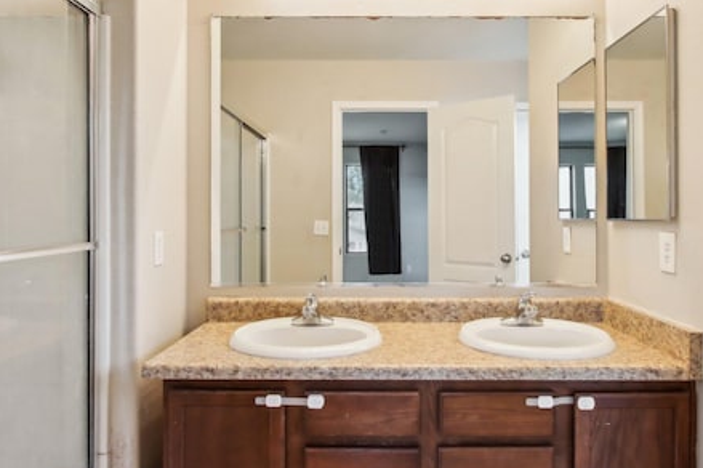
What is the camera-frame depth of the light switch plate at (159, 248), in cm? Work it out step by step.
Opposite edges: (159, 230), (158, 266)
True size across the view ≈ 11.6 cm
Apparent size = √((159 − 158)² + (266 − 230)²) = 36 px
Focal length ≈ 510 px
Distance from the camera = focal length × true size ÷ apparent size = 510 × 11.6 ÷ 36 = 164.3 cm
